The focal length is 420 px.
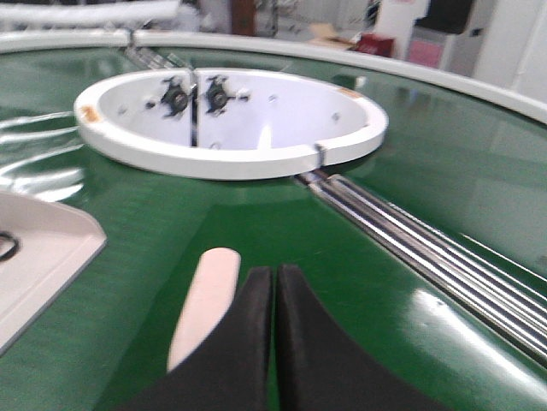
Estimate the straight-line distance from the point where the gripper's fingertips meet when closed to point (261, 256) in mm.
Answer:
388

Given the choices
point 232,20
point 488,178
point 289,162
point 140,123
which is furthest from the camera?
point 232,20

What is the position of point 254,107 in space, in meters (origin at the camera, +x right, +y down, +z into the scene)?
(-0.054, -0.238, 1.181)

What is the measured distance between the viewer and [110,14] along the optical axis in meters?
1.845

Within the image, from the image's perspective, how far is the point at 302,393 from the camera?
0.065 m

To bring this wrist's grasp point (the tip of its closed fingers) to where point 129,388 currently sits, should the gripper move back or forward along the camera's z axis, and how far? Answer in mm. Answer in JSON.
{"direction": "forward", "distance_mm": 218}

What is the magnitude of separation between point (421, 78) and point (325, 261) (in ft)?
3.816

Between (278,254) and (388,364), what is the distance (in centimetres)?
18.0

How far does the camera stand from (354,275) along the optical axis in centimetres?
49.0

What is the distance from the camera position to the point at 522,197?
722 mm

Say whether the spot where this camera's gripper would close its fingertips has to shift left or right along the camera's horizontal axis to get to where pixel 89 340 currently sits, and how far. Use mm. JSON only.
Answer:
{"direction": "left", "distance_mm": 162}

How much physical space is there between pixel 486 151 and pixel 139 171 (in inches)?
27.78

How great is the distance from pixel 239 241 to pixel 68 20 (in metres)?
1.734

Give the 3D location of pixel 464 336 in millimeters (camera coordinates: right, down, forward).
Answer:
(188, 141, 422)

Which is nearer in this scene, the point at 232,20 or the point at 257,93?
the point at 257,93

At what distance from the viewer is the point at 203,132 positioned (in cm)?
118.1

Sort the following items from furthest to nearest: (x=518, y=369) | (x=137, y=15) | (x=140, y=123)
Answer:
(x=137, y=15) > (x=140, y=123) > (x=518, y=369)

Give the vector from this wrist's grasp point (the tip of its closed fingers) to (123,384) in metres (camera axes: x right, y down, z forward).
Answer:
(-0.120, 0.123, 0.221)

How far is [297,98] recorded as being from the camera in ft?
3.769

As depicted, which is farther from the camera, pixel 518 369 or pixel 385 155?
pixel 385 155

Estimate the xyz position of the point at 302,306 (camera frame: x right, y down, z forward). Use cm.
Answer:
(0.6, 2.5, 9.3)

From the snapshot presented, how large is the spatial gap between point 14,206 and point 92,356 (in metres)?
0.222

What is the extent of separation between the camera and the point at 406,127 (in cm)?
100.6

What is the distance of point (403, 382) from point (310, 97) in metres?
1.102

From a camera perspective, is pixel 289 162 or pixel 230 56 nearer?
pixel 289 162

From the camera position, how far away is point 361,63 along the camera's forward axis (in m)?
1.580

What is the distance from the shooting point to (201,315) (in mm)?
338
